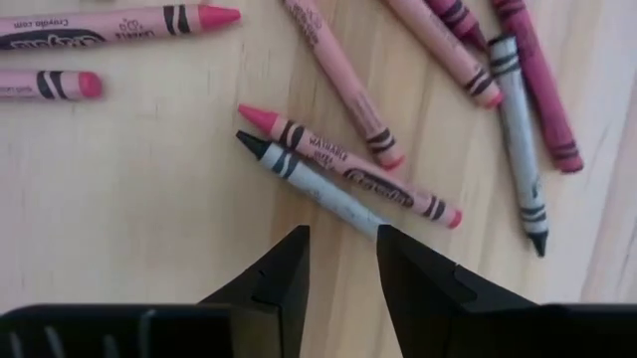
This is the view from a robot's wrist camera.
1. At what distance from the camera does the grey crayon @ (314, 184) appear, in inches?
It's about 4.5 in away.
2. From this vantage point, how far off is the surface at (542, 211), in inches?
Estimated at 5.1 in.
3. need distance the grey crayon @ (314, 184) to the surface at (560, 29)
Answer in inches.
Roughly 4.6 in.
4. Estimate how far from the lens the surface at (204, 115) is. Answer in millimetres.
It's 111 mm away.
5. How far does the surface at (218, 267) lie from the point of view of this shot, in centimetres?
The depth is 11.8 cm.
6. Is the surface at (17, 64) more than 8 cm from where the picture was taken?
yes
